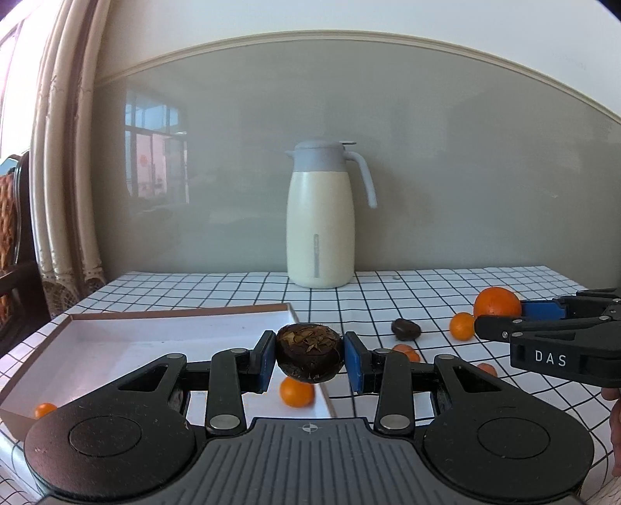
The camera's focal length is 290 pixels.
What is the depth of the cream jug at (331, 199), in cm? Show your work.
True size ≈ 26.9 cm
Edges: (331, 288), (332, 140)
Size in pixels = √((332 - 331)² + (288 - 140)²) = 148 px
Depth = focal length × true size / size in pixels = 290 × 26.9 / 148 = 52.7 cm
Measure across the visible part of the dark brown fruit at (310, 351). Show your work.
True size ≈ 3.1 cm
Edges: (310, 323), (310, 383)
Size in pixels = 383 - 323 = 60 px
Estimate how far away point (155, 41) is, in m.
0.507
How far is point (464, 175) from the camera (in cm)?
58.7
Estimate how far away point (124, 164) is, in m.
0.595
